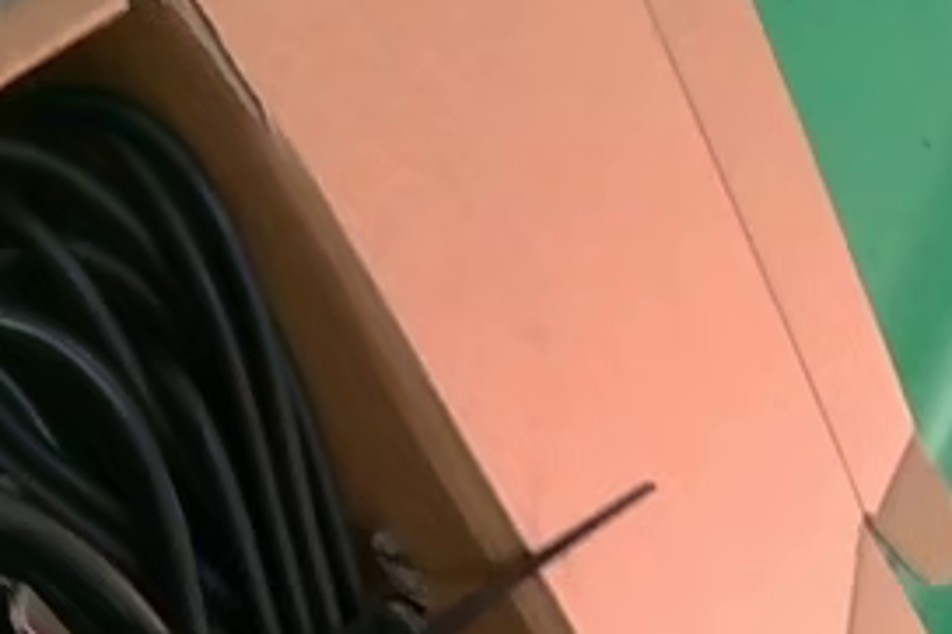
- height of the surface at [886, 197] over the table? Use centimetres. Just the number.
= 0.0
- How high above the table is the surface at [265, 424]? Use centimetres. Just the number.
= 4.3
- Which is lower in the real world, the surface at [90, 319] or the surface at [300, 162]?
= surface at [90, 319]
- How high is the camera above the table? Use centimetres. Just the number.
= 21.1
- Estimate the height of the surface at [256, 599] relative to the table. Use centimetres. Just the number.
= 3.7
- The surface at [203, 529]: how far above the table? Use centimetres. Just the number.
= 3.3
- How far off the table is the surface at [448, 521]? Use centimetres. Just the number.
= 5.4
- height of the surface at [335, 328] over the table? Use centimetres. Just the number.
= 5.3
